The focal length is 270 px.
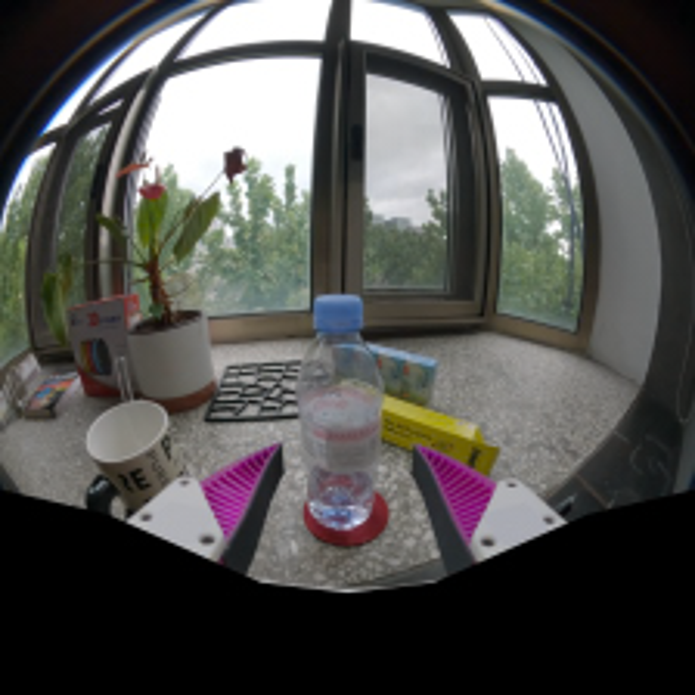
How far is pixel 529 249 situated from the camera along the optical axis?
0.82 metres

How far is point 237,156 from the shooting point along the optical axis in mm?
352

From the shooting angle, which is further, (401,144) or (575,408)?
(401,144)

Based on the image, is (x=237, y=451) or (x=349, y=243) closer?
(x=237, y=451)

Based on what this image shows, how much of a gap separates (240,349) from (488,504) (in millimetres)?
747

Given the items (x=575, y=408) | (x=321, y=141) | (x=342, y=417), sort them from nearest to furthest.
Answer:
(x=342, y=417) < (x=575, y=408) < (x=321, y=141)

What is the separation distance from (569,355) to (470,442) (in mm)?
753

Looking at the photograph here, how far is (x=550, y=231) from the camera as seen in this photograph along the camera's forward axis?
0.72 metres

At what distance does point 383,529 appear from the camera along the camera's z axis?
22.2 cm

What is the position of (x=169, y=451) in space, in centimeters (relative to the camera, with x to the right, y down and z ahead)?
(-14.2, 8.3, 16.8)

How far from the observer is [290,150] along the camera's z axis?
65.5 cm

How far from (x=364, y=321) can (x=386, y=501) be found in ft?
1.94

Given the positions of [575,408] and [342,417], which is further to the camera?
[575,408]

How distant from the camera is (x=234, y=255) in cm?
72.8

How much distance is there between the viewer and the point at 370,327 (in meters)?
0.82

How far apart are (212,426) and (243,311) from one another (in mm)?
489

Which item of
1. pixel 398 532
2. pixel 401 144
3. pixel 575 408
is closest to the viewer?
pixel 398 532

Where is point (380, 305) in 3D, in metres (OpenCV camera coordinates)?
(0.094, -0.120, 0.784)

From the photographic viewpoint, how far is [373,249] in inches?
32.12

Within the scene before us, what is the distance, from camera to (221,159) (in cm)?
60.3

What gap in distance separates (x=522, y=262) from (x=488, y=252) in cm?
16.2

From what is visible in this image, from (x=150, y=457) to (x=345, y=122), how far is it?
2.765ft

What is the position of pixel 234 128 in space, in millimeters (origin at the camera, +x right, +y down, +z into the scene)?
(-354, -678, 571)
